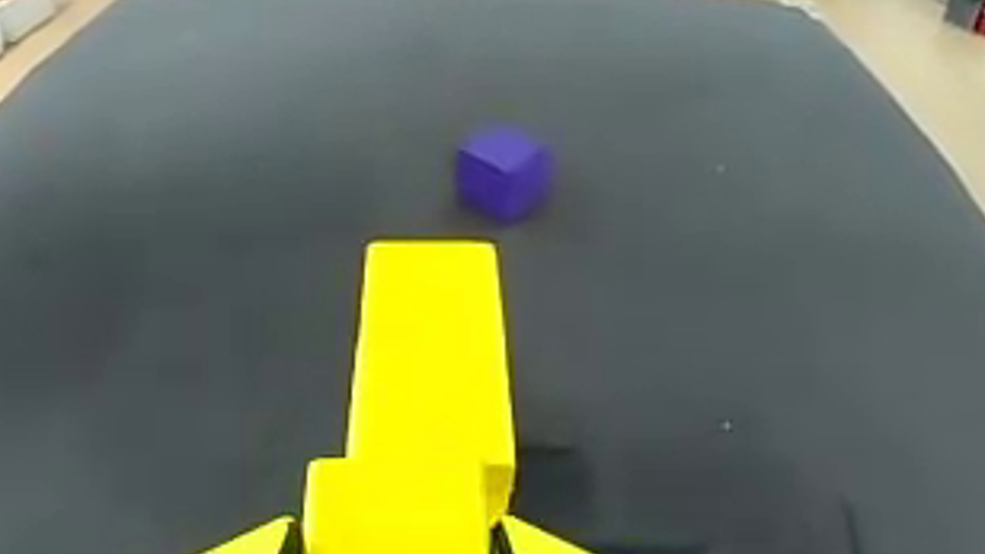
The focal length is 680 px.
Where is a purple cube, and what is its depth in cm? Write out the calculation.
Position in the image: (503, 168)
Endpoints: (458, 176), (551, 176)
Size in pixels = 551 - 458 = 93 px
Actual size ≈ 4.3 cm
Depth = focal length · actual size / size in pixels = 680 · 4.3 / 93 = 31.4 cm
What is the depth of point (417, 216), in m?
0.31
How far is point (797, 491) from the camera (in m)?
0.20
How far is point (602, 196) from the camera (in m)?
0.32
